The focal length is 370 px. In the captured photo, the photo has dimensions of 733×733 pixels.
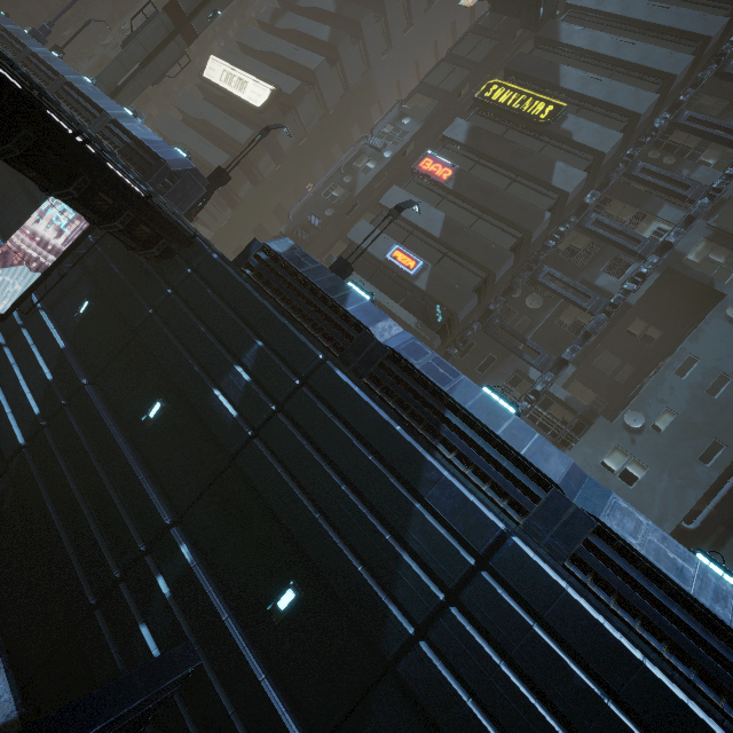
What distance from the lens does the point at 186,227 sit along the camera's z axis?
13094mm

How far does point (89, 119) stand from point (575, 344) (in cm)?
2646

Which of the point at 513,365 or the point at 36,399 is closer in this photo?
the point at 36,399

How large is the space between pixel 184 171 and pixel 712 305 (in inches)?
1086

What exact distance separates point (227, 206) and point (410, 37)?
25.1 metres

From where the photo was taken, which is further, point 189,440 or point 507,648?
point 189,440

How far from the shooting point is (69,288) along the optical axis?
14.1 meters

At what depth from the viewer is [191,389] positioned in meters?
10.8

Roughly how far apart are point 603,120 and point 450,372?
21270mm

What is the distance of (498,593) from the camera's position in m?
7.25

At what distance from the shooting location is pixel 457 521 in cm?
784

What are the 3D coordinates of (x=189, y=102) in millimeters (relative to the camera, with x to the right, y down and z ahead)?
(-17170, -25616, 35562)

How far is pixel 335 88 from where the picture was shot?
34344mm

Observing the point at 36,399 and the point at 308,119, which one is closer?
the point at 36,399

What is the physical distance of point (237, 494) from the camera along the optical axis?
380 inches

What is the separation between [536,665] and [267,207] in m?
39.9

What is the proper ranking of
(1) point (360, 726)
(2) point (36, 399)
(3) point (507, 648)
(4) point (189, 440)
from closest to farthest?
(3) point (507, 648)
(1) point (360, 726)
(4) point (189, 440)
(2) point (36, 399)

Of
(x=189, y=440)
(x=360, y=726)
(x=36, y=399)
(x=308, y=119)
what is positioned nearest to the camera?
(x=360, y=726)

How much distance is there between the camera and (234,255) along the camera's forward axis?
126ft

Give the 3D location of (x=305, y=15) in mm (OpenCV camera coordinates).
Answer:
(-5998, -34362, 35875)

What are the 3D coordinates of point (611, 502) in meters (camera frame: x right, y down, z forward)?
(5.29, 2.94, 7.93)

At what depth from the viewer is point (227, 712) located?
7.95 m

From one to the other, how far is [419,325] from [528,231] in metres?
7.78
